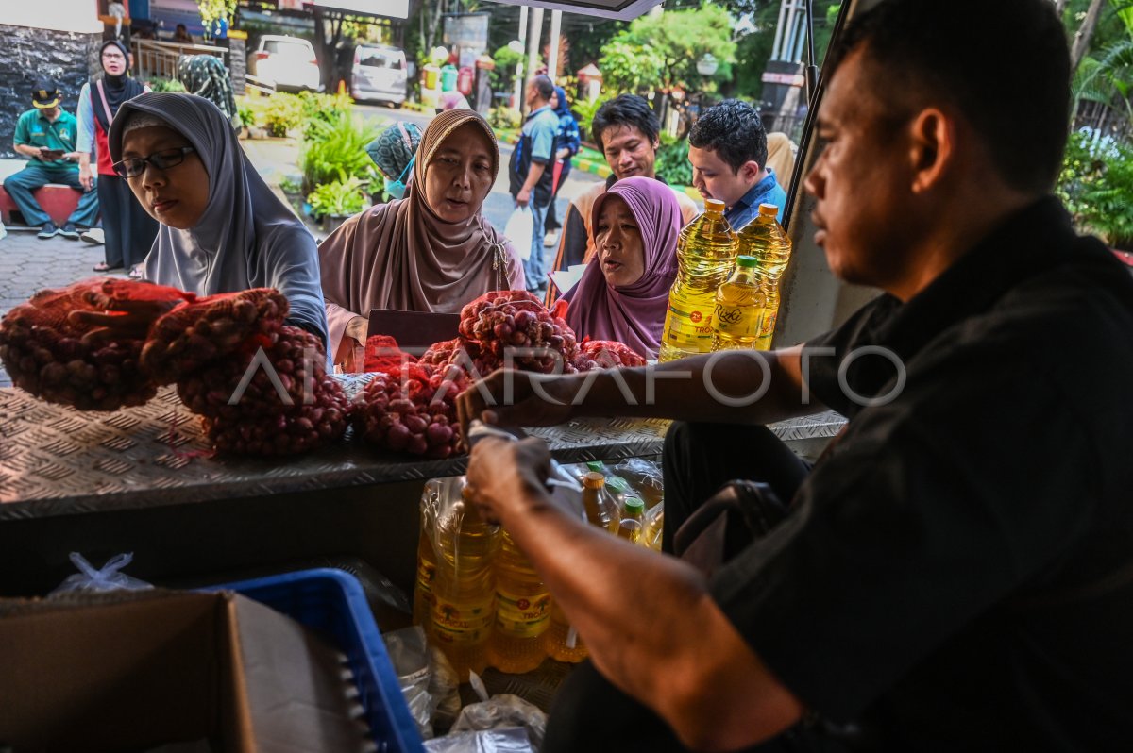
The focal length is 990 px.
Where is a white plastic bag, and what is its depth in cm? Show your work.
Position in the image: (101, 577)
Edges: (47, 594), (149, 583)
Size in the image = sqrt((149 - 47)**2 + (594 - 583)**2) = 103 px
Real size ~ 13.3 cm
Depth = focal length * real size / size in the image = 990 * 13.3 / 103 = 127.8 cm
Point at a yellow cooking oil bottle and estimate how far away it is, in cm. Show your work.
Position in the image: (465, 587)
Edges: (465, 485), (465, 681)
Size in the image = 681 - 485 = 196 px
Real size ~ 29.4 cm
Depth = focal length * real size / size in the image = 990 * 29.4 / 196 = 148.5 cm
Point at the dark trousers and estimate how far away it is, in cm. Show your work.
Position in the image: (721, 465)
Edges: (665, 481), (788, 449)
Size in the image = sqrt((788 - 665)**2 + (481 - 449)**2) = 127 px
Real size ~ 16.0 cm
Depth = focal length * real size / size in the image = 990 * 16.0 / 127 = 124.7 cm
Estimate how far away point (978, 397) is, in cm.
79.2
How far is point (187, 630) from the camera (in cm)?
110.2
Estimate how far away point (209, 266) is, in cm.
191.2
